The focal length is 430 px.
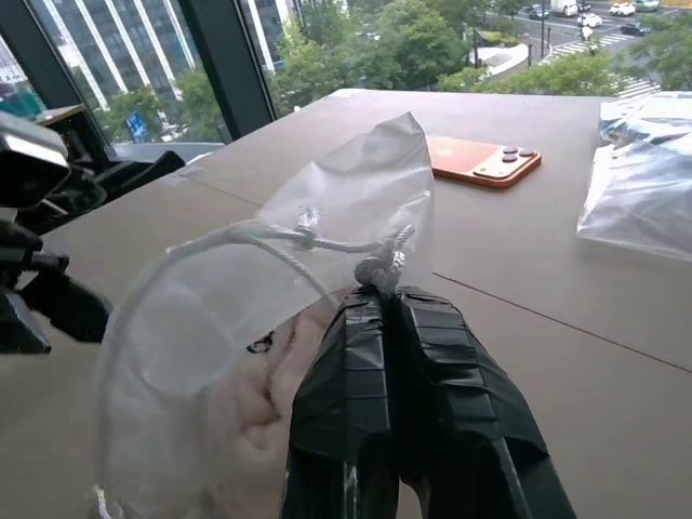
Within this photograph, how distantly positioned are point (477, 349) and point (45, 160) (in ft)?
0.746

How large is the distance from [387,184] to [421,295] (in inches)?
2.29

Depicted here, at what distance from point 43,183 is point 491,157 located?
1.258 ft

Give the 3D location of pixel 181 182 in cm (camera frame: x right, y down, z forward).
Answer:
(-25.5, -12.5, 68.9)

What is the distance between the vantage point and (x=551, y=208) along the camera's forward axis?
35.5 centimetres

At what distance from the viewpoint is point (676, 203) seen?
0.284m

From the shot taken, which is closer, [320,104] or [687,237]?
[687,237]

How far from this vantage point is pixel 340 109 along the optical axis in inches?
30.94

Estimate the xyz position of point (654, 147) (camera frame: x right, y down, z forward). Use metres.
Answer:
(0.245, -0.087, 0.327)

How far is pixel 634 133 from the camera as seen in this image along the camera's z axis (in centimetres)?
35.6

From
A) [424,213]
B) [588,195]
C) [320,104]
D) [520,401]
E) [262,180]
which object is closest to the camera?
[520,401]

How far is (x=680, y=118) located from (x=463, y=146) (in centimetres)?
19.3

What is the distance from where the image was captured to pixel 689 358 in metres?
0.221

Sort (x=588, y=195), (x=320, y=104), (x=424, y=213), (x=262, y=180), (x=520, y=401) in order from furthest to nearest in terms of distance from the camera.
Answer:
(x=320, y=104), (x=262, y=180), (x=588, y=195), (x=424, y=213), (x=520, y=401)

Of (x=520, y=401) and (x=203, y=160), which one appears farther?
(x=203, y=160)

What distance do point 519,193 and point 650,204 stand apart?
0.109m

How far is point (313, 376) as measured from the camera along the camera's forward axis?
67mm

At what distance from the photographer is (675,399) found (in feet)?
0.676

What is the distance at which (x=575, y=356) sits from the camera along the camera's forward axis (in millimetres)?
239

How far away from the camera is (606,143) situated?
0.383 metres

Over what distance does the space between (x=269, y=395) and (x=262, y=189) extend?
0.459 m

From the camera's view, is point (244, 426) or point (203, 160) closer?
point (244, 426)

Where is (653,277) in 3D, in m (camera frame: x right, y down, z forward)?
(0.201, 0.011, 0.269)
